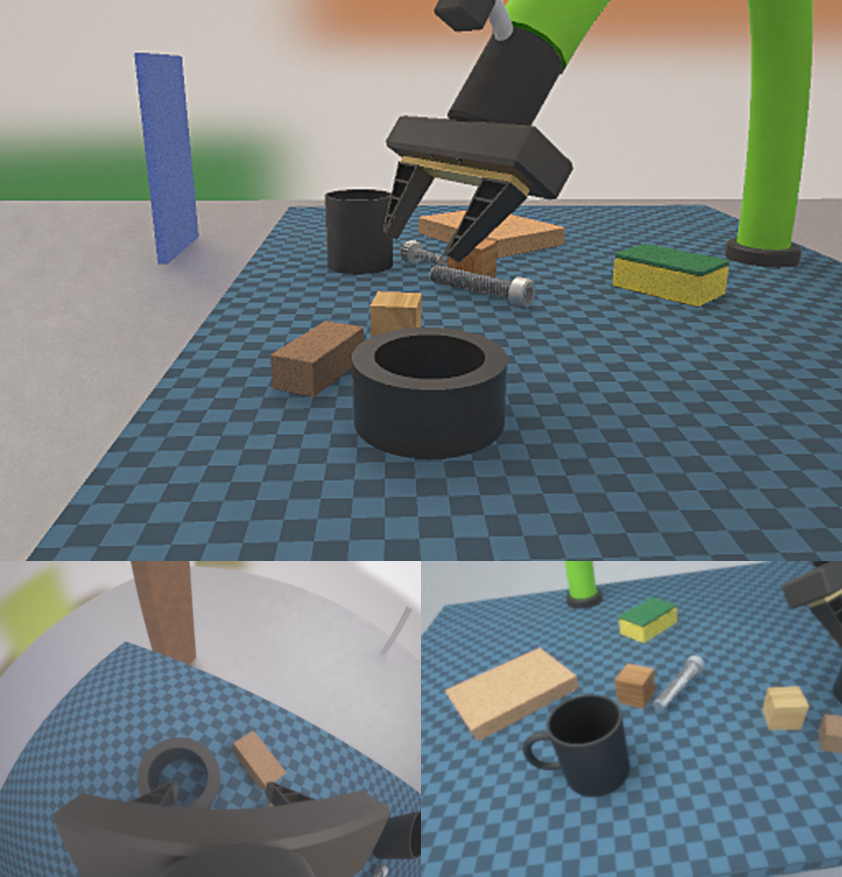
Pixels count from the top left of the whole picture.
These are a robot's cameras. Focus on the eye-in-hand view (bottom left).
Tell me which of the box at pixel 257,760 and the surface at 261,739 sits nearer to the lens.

The box at pixel 257,760

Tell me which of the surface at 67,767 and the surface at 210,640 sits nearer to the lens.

The surface at 67,767

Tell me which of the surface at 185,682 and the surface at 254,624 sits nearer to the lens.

The surface at 185,682

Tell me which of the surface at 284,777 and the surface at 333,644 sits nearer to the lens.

The surface at 284,777

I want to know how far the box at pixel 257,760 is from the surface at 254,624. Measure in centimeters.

Approximately 193.4 centimetres

